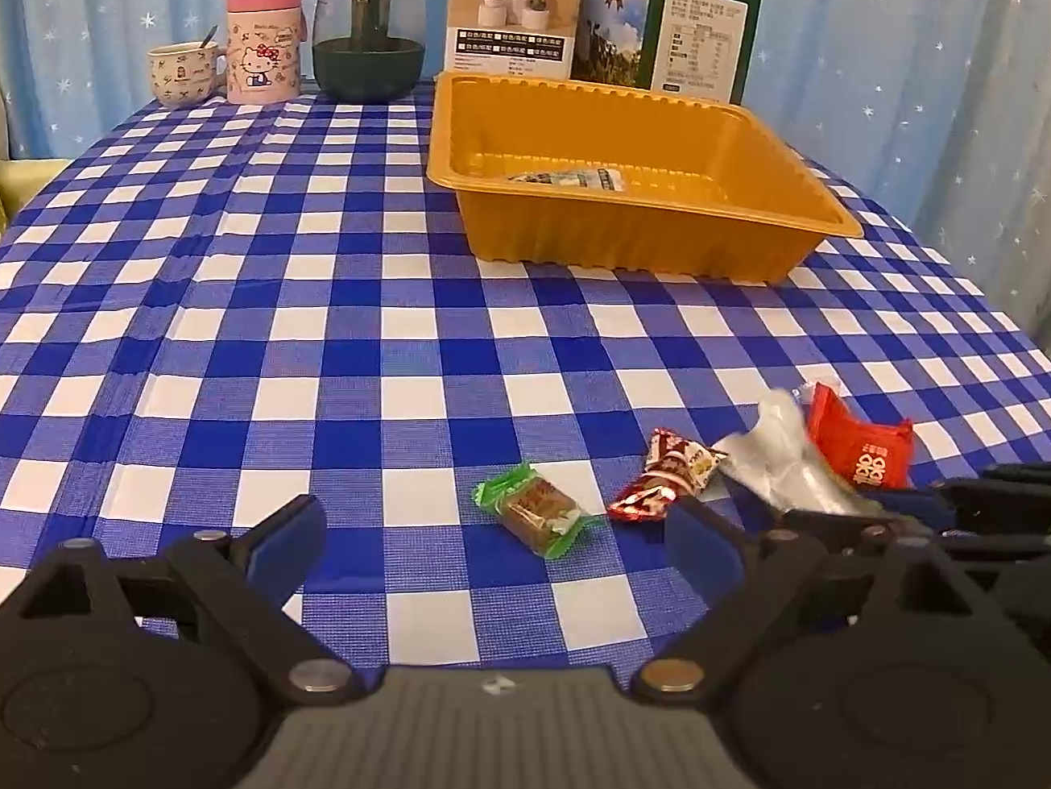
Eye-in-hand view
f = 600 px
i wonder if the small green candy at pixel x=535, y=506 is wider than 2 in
no
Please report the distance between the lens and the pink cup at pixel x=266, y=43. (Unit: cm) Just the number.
55.3
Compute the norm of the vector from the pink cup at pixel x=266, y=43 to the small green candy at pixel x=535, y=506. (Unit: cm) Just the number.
58.5
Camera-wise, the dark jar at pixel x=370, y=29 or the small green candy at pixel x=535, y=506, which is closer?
small green candy
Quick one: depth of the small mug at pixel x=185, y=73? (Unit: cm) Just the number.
55.3
